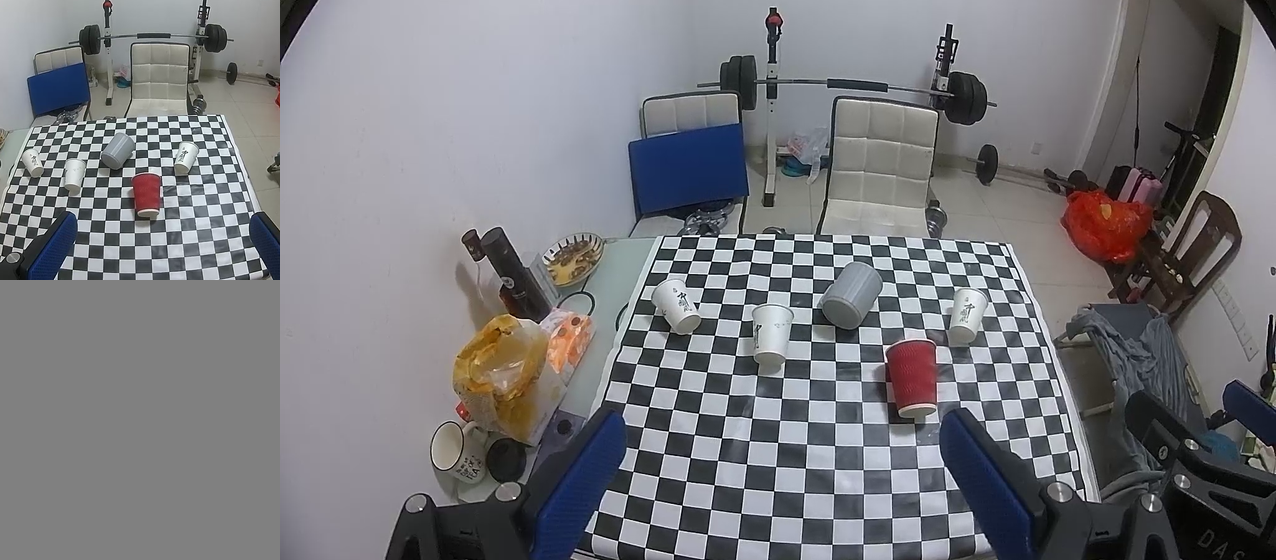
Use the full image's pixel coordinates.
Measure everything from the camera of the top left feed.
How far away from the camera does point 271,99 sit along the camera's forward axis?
2295mm

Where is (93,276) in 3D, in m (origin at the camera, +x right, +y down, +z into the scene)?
(-0.130, 0.342, 0.437)

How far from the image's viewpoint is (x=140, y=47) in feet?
4.146

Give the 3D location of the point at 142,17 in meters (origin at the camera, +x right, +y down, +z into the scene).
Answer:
(-0.008, -1.362, 2.016)

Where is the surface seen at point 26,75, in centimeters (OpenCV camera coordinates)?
(-80.9, -45.8, 126.1)

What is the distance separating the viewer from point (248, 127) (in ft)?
6.273

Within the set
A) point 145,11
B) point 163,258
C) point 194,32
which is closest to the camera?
point 163,258

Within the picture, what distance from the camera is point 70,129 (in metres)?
0.834

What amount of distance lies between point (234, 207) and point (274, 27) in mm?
2726

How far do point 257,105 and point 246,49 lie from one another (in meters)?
0.819

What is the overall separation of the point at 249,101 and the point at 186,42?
104.2 centimetres

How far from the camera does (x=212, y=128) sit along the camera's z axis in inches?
31.67

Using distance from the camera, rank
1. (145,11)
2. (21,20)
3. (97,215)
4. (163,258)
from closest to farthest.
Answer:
(163,258) → (97,215) → (21,20) → (145,11)

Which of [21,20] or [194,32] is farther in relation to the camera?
[194,32]

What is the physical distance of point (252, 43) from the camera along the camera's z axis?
2254 mm

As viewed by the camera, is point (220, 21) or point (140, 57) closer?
point (140, 57)

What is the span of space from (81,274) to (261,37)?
301.5 cm

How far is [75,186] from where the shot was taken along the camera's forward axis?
59.7 cm

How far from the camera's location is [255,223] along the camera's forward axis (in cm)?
9.3

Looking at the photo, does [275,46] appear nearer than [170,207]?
No

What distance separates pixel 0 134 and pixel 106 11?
5.114 feet

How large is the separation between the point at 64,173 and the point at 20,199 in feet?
0.627

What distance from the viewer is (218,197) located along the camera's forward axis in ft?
1.921
